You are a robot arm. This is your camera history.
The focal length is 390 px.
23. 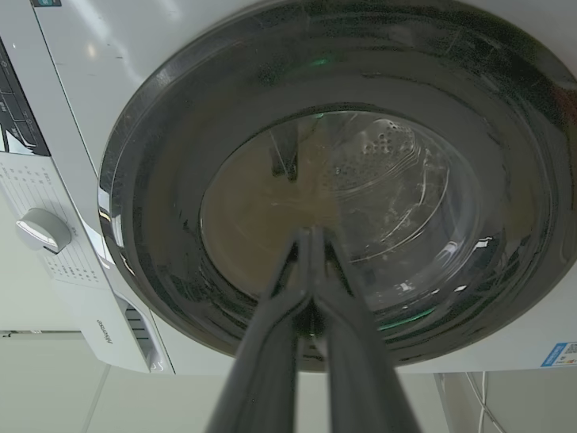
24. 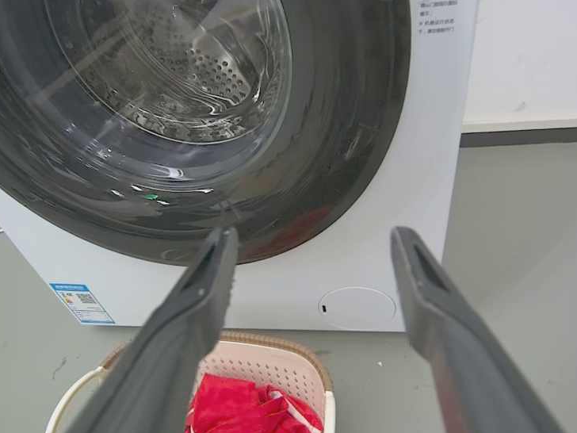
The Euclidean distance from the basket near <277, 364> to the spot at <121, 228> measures 26 cm.
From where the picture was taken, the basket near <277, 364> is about 51 cm away.
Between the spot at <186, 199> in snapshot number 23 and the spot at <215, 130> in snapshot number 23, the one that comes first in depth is the spot at <215, 130> in snapshot number 23.
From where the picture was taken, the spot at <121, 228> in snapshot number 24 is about 49 cm away.
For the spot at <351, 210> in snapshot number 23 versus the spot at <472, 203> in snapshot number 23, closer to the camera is the spot at <472, 203> in snapshot number 23.
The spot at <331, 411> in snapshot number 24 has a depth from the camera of 41 cm.
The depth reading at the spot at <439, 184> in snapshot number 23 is 42 cm.
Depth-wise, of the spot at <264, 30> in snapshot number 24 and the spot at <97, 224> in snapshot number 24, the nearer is the spot at <264, 30> in snapshot number 24.
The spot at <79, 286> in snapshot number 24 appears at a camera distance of 65 cm.
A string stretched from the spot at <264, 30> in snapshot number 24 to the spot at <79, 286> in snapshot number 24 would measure 51 cm.
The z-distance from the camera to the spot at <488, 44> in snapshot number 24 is 87 cm.
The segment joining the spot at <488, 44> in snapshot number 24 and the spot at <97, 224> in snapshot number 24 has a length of 89 cm.
